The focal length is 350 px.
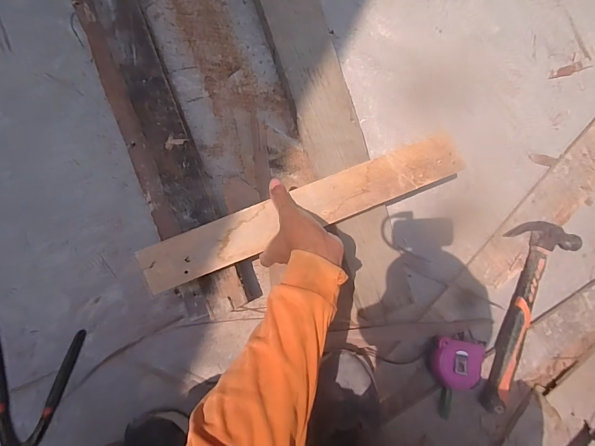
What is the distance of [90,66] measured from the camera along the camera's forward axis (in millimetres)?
548

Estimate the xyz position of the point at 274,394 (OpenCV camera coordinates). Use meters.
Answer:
(-0.020, 0.153, 0.312)

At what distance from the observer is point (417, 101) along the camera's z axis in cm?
58.8

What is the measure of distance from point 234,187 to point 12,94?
1.167ft

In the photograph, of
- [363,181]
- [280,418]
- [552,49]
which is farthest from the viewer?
[552,49]

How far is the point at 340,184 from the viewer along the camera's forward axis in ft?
1.589

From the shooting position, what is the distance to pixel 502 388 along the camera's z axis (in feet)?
1.767

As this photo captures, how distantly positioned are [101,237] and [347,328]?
41.5 cm

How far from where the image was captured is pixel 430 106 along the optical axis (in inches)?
23.20

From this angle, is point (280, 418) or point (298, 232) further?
point (298, 232)

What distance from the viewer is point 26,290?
21.09 inches

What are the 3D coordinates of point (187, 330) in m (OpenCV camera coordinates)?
(-0.170, 0.168, 0.548)

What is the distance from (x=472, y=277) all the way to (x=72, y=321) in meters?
0.641

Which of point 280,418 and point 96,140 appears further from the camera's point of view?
point 96,140

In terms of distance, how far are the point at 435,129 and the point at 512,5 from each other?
0.861 feet

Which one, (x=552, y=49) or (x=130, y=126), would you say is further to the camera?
(x=552, y=49)

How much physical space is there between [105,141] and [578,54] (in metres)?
0.825

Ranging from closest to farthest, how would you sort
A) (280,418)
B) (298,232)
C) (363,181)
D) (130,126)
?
(280,418)
(298,232)
(363,181)
(130,126)

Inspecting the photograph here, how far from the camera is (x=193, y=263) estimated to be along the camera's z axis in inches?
18.25

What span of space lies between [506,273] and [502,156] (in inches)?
8.05

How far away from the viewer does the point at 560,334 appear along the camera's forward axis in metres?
0.574

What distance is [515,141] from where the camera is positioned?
60.0 cm

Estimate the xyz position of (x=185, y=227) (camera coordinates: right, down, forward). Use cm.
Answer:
(-15.8, 0.6, 50.2)
